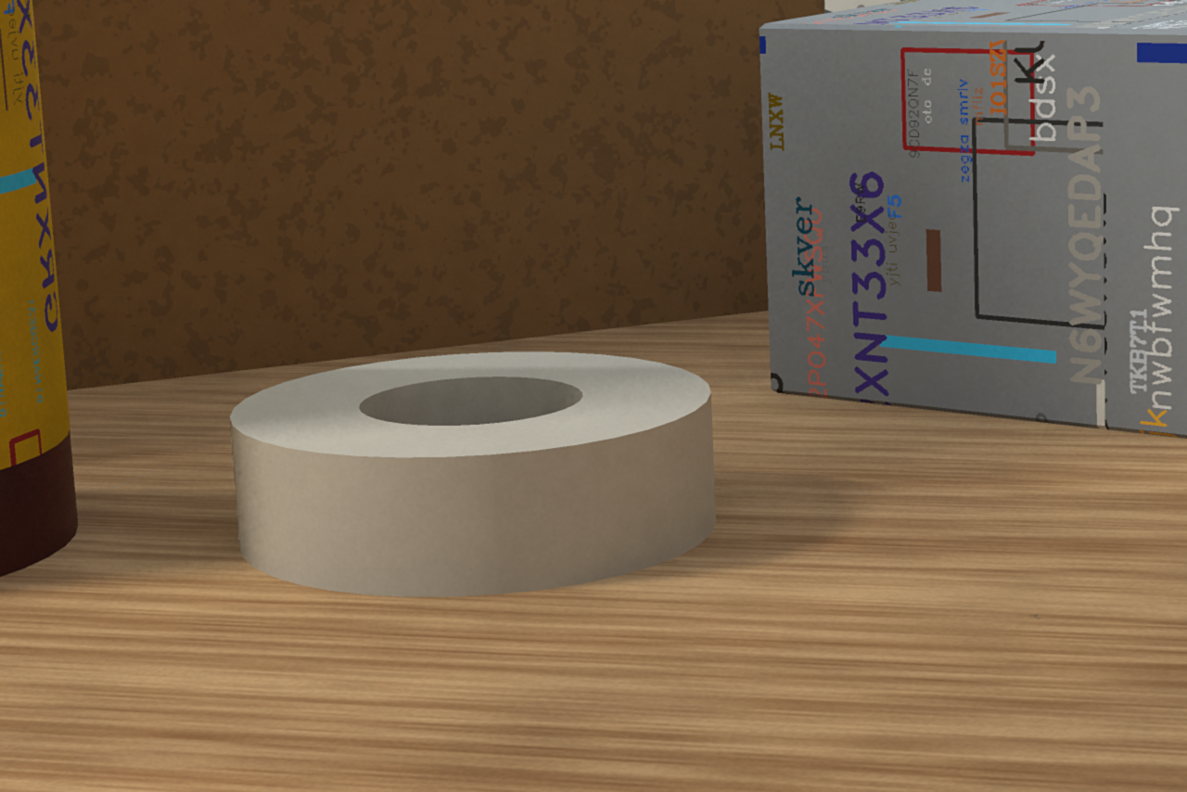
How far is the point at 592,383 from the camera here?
399 mm

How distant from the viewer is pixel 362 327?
523 millimetres

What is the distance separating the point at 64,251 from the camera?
50.2 cm

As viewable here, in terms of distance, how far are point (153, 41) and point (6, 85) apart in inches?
4.89

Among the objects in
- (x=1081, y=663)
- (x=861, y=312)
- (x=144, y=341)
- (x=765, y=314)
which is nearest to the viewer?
(x=1081, y=663)

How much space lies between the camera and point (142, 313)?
0.509 m

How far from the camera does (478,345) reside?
530mm

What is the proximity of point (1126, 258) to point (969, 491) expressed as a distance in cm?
5.2

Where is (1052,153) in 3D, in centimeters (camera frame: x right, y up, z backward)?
(7.2, 3.8, -43.3)

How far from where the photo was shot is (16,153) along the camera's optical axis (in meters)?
0.381

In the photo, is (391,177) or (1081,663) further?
(391,177)

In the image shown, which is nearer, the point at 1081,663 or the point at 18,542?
the point at 1081,663

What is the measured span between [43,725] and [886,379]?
0.186 m

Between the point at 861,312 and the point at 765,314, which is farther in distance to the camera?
the point at 765,314

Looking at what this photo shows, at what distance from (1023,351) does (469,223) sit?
12.8 centimetres

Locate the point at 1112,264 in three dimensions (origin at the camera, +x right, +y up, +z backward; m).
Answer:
(0.081, 0.021, -0.431)

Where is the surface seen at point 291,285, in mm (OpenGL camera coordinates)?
(-57, 21, -517)

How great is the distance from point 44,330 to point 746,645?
11.7cm

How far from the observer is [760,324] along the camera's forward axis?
0.538 m

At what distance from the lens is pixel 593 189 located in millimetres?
534

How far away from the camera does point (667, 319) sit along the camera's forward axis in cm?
54.5

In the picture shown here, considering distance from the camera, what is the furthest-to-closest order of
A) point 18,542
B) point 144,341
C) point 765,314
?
1. point 765,314
2. point 144,341
3. point 18,542

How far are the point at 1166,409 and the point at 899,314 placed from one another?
4.9 centimetres
